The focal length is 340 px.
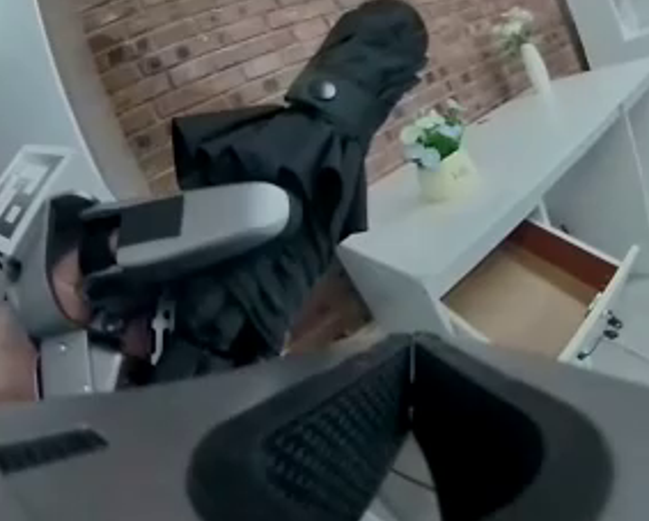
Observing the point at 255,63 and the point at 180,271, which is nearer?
the point at 180,271

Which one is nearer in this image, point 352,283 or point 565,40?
point 352,283

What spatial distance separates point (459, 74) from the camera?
1127mm

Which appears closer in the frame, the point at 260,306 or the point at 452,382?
the point at 452,382

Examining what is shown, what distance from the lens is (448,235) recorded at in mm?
547

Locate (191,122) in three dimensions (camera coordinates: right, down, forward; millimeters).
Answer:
(-70, -65, 167)

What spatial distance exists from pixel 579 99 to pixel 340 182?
1.04 meters

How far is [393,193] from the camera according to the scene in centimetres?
87.8

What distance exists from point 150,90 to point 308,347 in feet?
2.74

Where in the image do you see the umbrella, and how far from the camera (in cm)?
[287,187], 15.6 cm

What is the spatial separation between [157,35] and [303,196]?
3.107ft

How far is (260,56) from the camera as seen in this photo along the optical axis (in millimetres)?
886

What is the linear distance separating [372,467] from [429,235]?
0.52 m

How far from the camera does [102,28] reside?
0.74 metres

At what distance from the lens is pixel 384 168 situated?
1089mm

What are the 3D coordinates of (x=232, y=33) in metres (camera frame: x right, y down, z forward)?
(-0.289, -0.607, 0.847)

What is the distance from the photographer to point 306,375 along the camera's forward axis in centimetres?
9.0

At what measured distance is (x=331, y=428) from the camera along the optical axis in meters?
0.08
